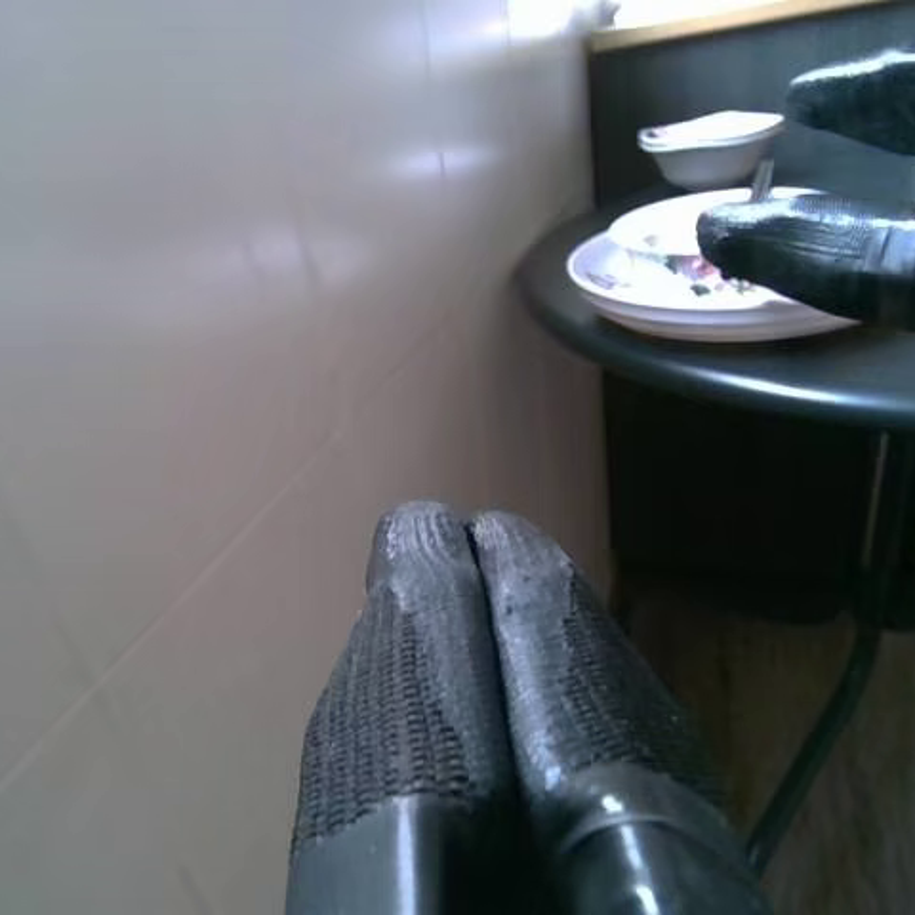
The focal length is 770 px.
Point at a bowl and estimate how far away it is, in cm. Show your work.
Position in the image: (702, 153)
Endpoints: (659, 163), (772, 138)
Apparent size = sqrt((772 - 659)^2 + (163 - 138)^2) = 116 px
Physical size: about 10.9 cm
Depth = focal length * physical size / apparent size = 770 * 10.9 / 116 = 72.4 cm
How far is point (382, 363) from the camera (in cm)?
46.2
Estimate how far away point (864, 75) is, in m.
0.190
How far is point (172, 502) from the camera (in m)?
0.299
